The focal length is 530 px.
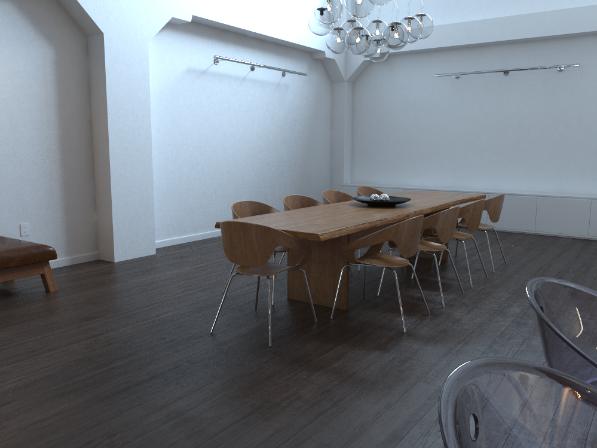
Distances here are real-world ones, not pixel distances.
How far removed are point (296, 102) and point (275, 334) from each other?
6.20 meters

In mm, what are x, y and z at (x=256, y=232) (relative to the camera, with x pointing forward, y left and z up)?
(3572, 282, -60)

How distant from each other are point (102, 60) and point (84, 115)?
2.15 ft

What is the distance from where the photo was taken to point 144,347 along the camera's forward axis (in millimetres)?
3569

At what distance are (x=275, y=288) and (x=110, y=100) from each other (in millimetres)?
2867

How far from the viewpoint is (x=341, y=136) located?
10.2 m

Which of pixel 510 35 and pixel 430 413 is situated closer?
pixel 430 413

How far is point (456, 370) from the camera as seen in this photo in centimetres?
78

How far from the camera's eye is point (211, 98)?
759 cm

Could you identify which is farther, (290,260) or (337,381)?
(290,260)

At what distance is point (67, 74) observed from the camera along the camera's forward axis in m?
5.79

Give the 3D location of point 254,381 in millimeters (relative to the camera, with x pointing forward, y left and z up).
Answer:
(3049, 254, -907)

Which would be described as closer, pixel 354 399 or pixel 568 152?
pixel 354 399

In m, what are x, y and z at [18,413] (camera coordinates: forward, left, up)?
(2.69, 1.42, -0.96)

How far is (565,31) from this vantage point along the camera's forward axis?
7783mm

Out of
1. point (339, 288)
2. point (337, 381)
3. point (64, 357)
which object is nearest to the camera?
point (337, 381)

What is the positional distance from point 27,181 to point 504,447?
225 inches

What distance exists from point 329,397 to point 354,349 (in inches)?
28.4

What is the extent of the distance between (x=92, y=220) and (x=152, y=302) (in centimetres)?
210

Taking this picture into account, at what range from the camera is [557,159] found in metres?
8.31

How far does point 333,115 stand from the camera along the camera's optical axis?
33.5 feet

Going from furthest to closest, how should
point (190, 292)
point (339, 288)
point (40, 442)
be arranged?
point (190, 292) → point (339, 288) → point (40, 442)

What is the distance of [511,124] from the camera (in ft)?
28.4
